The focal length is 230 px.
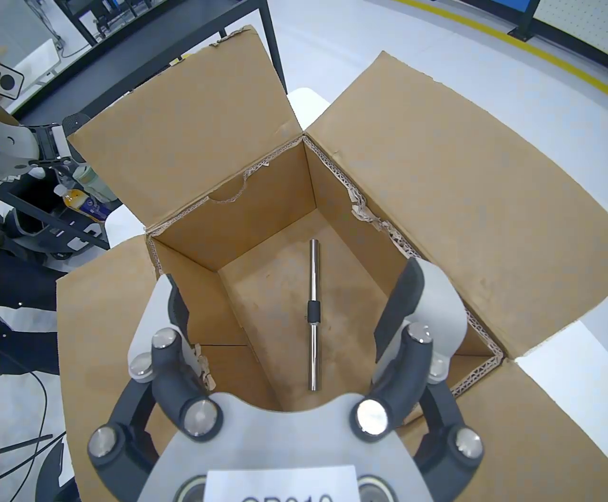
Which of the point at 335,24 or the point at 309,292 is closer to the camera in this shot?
the point at 309,292

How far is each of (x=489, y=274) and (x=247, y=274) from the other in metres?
0.327

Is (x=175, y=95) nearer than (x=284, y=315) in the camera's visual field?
Yes

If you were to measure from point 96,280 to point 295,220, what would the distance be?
0.284 meters

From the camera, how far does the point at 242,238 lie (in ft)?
1.225

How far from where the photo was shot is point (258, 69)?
0.781ft

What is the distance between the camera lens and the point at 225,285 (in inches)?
15.69

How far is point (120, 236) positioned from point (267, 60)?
467mm

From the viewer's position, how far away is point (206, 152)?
257 millimetres

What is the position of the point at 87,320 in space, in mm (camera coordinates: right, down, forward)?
(-217, 68, 232)

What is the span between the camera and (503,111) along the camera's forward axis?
1.120m

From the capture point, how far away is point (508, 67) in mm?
1225

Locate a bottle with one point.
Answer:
[79, 199]

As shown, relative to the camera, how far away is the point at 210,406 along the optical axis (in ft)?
0.182

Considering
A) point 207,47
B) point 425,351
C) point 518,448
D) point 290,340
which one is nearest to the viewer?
point 425,351

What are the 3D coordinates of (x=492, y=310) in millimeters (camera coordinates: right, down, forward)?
(152, 44, 171)

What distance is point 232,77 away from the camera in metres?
0.234

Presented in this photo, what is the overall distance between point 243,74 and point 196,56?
0.049 meters
